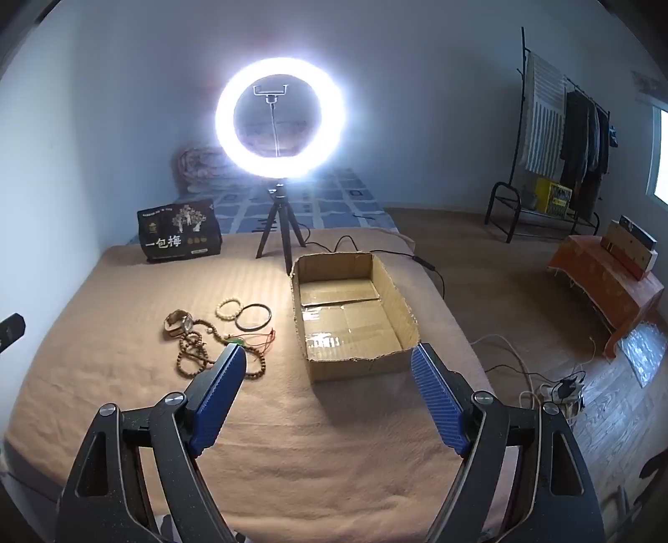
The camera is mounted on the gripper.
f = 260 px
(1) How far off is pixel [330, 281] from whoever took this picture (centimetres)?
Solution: 54.8 cm
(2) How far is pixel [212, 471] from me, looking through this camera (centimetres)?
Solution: 23.0 cm
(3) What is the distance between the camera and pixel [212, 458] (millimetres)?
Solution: 244 mm
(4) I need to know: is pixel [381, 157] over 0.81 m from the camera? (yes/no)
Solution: yes
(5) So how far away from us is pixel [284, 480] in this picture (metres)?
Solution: 0.234 m
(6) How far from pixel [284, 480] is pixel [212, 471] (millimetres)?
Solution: 93 mm
